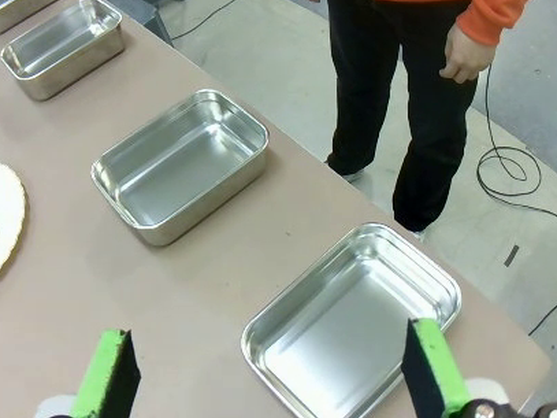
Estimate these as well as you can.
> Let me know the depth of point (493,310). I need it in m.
0.466 meters
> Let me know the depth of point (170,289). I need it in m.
0.498 meters
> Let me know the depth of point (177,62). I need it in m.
0.691 meters
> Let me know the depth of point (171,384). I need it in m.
0.444 meters
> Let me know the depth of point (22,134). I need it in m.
0.633 meters
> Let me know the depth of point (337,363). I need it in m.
0.450 meters
